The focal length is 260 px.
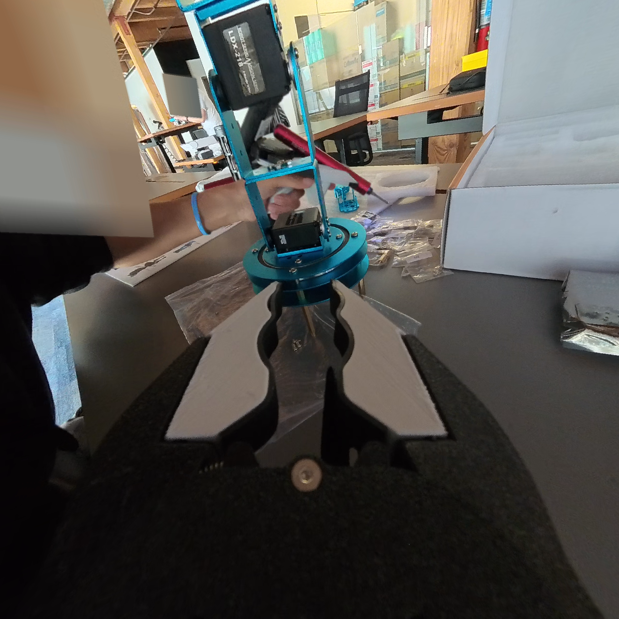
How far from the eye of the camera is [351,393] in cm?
7.3

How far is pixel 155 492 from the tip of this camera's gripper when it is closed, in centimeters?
11.7

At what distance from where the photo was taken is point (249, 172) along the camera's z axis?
0.674 feet

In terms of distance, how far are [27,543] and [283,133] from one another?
49.4 centimetres

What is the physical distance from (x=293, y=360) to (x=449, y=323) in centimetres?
14.4

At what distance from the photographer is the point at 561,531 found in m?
0.122

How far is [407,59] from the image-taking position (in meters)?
3.414

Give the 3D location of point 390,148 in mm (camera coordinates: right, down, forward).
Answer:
(1290, -2551, 4114)

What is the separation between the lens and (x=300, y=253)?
0.232 metres

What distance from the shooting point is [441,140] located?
2258mm

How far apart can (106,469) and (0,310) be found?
318mm

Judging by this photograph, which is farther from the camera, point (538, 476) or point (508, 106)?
point (508, 106)

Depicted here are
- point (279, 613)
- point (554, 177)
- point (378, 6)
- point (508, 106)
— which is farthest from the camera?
point (378, 6)

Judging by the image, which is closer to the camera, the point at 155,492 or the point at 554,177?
the point at 155,492

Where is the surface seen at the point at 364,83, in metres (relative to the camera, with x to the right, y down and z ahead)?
(0.459, -1.887, 2.170)

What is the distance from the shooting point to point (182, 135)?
395.3cm

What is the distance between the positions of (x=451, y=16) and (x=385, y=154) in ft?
7.291

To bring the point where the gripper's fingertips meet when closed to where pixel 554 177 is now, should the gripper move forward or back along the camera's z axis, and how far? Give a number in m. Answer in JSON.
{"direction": "forward", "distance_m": 0.119}

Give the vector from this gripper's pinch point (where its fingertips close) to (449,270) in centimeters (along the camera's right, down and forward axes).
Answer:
(15.6, -2.9, 13.6)

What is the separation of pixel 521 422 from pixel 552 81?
440mm

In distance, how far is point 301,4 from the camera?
3914 mm

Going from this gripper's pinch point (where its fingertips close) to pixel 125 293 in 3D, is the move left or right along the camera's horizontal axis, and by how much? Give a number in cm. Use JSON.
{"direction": "left", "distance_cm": 31.3}

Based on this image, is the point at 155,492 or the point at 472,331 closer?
the point at 155,492

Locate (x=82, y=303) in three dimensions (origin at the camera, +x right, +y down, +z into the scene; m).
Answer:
(-0.396, -0.010, 0.453)

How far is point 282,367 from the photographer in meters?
0.237

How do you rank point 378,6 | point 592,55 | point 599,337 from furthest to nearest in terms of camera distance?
point 378,6 > point 592,55 > point 599,337

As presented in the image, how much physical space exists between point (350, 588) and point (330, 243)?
8.73 inches
